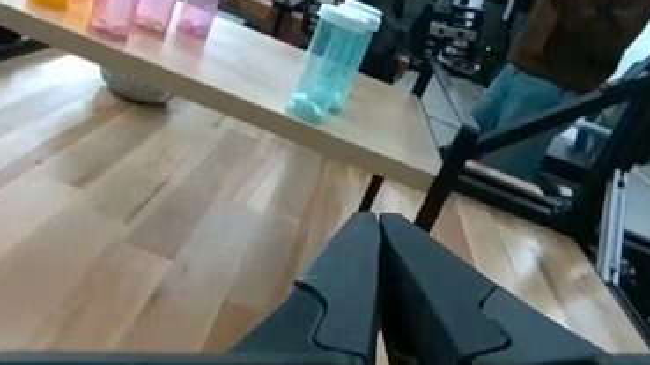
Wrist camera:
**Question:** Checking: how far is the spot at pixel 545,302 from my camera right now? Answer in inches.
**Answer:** 22.2 inches

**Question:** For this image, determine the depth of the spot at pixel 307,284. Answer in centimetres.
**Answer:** 7.6 centimetres

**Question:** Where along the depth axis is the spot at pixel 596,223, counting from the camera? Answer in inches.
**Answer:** 29.9 inches

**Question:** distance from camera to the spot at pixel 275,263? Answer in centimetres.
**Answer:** 45.2 centimetres

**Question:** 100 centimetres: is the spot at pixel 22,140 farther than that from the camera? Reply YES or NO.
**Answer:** NO

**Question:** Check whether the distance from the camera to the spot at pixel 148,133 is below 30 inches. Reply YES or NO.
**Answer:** YES

